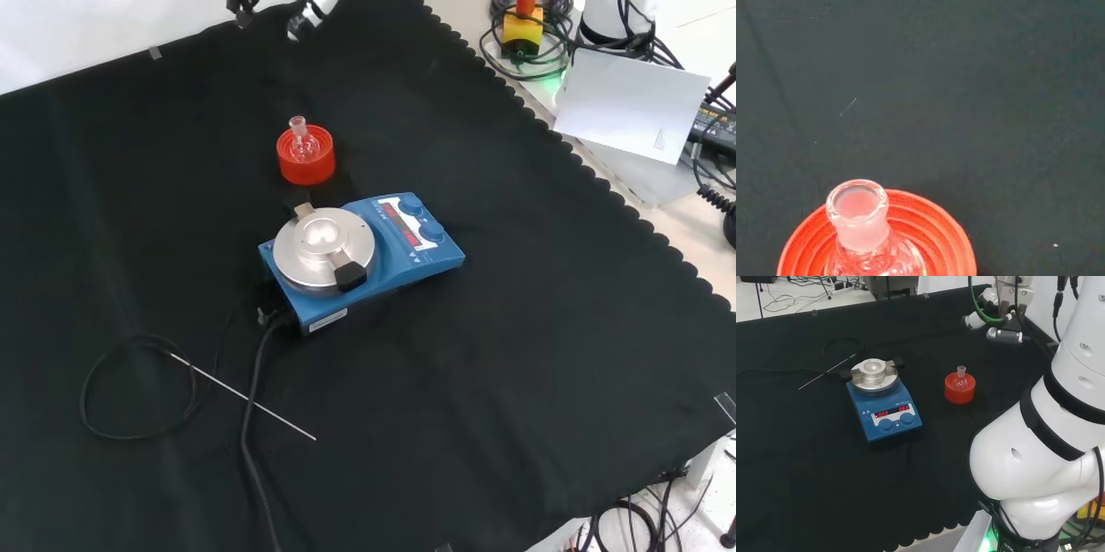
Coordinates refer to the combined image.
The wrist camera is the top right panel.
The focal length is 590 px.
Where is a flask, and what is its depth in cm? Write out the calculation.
Location: (869, 264)
Edge pixels: (833, 255), (920, 254)
Span in pixels = sqrt((920 - 833)^2 + (255 - 254)^2) = 87 px
Actual span ≈ 4.1 cm
Depth = focal length * actual span / span in pixels = 590 * 4.1 / 87 = 27.8 cm
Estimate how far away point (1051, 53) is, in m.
0.413
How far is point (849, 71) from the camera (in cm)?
44.4
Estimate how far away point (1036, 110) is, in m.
0.384
